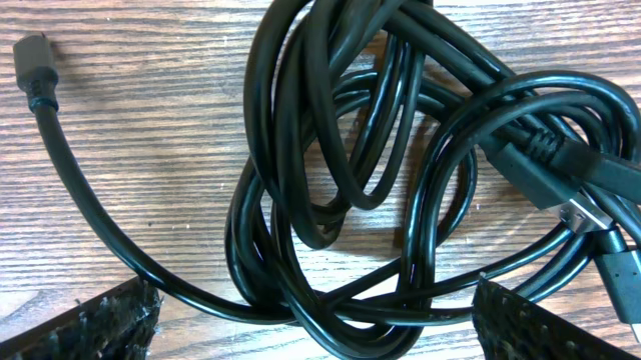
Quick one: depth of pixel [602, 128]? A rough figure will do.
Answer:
Around 10 cm.
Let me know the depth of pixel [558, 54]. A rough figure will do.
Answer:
Around 12 cm.
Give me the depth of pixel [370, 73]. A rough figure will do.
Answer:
Around 11 cm.
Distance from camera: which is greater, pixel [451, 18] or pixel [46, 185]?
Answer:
Pixel [46, 185].
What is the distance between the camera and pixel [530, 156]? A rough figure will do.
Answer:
Around 10 cm.
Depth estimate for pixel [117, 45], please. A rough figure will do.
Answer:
Around 12 cm.
